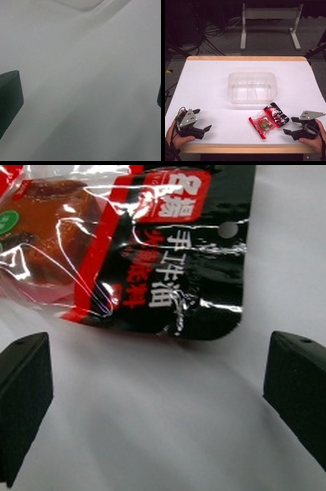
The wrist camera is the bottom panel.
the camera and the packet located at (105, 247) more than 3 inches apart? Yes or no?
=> Yes
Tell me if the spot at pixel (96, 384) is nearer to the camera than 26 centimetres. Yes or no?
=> Yes
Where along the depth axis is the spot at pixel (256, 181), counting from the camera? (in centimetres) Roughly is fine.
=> 18 centimetres
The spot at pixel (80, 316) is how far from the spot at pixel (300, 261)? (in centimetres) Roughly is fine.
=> 11 centimetres
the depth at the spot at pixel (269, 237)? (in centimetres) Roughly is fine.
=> 15 centimetres
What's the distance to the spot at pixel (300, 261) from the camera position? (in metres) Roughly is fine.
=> 0.15 metres
